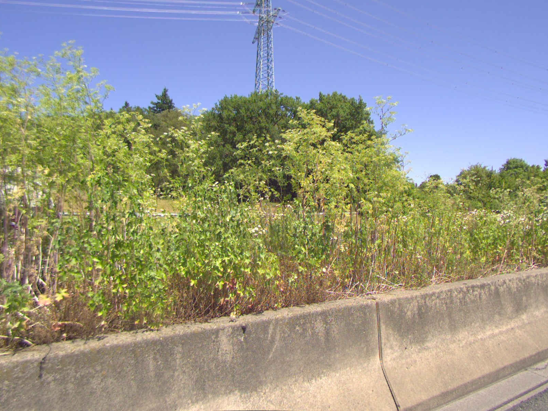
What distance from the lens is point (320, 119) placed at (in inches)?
115

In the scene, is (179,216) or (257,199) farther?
(257,199)

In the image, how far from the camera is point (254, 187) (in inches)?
146

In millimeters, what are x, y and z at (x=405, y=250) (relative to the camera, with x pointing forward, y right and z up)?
(4143, 1573, -516)

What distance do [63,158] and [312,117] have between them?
1.91 metres

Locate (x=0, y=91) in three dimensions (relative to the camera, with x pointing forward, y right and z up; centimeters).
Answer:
(223, -189, 75)

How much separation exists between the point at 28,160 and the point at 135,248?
3.45 feet

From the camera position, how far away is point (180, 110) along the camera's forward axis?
2825 mm

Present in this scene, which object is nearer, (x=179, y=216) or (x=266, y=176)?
(x=179, y=216)

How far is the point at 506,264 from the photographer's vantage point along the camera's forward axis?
15.1 ft

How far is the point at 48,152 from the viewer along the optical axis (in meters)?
2.44

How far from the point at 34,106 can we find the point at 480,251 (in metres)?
5.25

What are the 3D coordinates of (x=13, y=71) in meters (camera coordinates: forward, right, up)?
(2.21, -1.77, 0.87)

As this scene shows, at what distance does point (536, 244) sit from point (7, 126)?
20.7 ft

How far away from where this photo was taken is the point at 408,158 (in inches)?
135

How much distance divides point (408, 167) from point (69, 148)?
3.09 metres

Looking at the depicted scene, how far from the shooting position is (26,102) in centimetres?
224

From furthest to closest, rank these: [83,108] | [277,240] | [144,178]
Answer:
[144,178]
[277,240]
[83,108]

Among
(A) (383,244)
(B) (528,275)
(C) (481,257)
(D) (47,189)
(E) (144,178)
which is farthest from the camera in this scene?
(C) (481,257)

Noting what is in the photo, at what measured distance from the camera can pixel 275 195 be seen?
131 inches

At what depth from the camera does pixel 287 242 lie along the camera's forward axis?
9.07ft

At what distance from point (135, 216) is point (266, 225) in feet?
3.98
